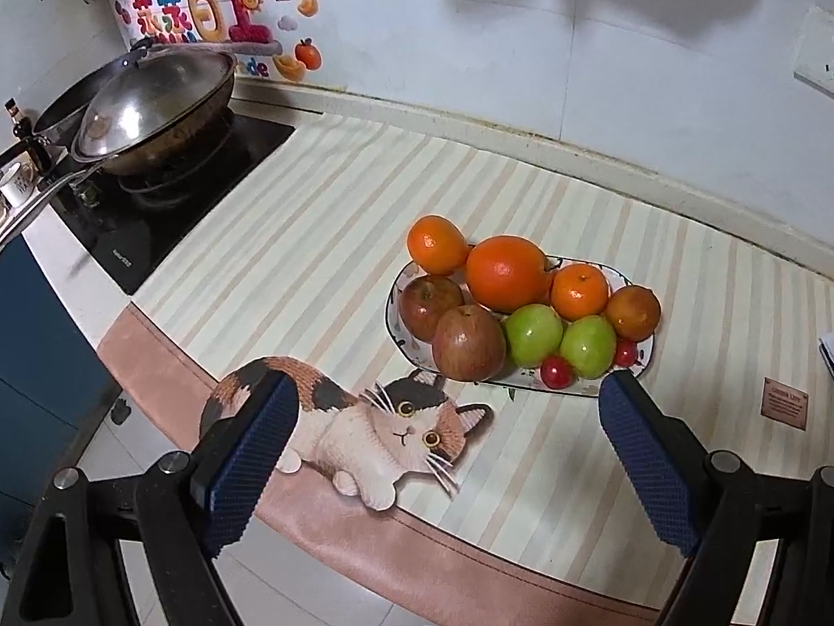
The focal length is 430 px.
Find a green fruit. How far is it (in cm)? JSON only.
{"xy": [533, 330], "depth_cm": 36.8}
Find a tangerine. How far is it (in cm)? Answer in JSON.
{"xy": [437, 246], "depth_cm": 41.3}
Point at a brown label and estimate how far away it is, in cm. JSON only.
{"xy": [783, 402], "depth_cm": 34.5}
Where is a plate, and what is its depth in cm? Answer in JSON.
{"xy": [418, 353], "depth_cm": 40.3}
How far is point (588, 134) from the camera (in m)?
0.531
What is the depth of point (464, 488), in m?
0.335
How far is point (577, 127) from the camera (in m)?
0.532
